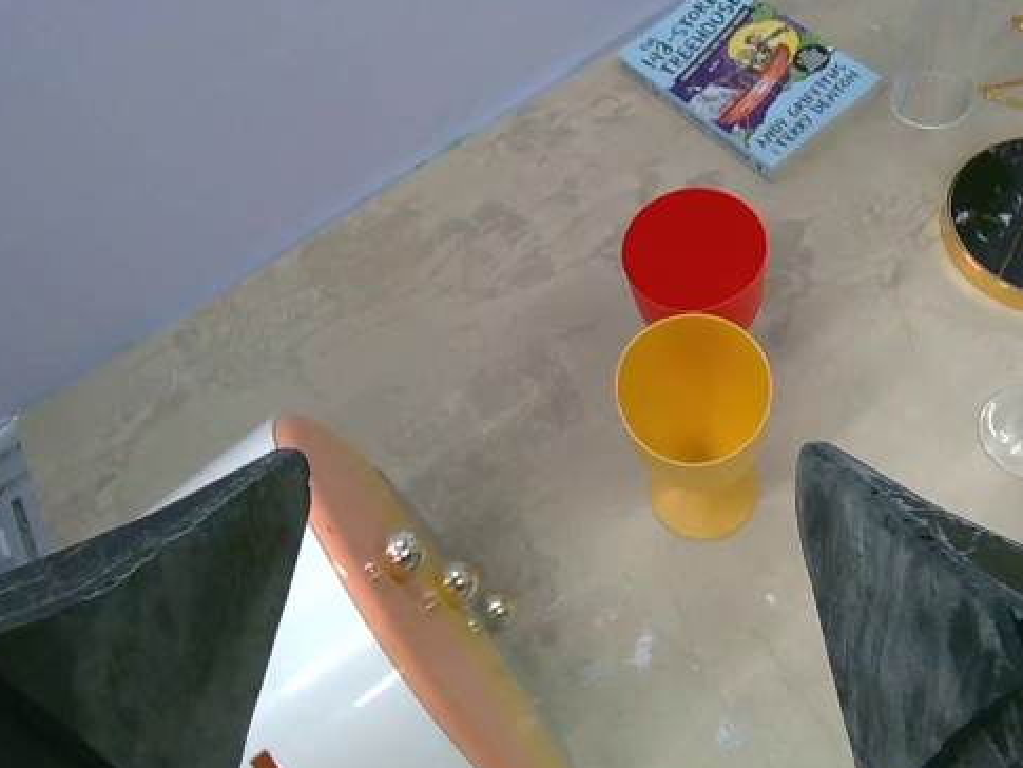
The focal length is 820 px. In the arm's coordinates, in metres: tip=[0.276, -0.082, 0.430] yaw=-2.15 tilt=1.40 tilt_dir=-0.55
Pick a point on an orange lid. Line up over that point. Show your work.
Orange lid: at (431, 636)
Where the gripper would land: (682, 726)
Gap right in the picture ≈ -0.092 m
Gap up in the picture ≈ 0.015 m
Picture right, in the arm's axes = (cos(yaw), sin(yaw)) = (cos(-2.15), sin(-2.15)) = (-0.547, -0.837)
Picture up, in the arm's axes = (-sin(yaw), cos(yaw)) = (0.837, -0.547)
Move = gap right × picture right + gap up × picture up = -0.092 × (-0.547, -0.837) + 0.015 × (0.837, -0.547) = (0.063, 0.069) m
New position = tip + move = (0.276, -0.082) + (0.063, 0.069) = (0.339, -0.013) m
Length of the move = √(0.063² + 0.069²) = 0.093 m
Lined up before moving (within 0.02 m)? 0.093 ≥ 0.02, so no
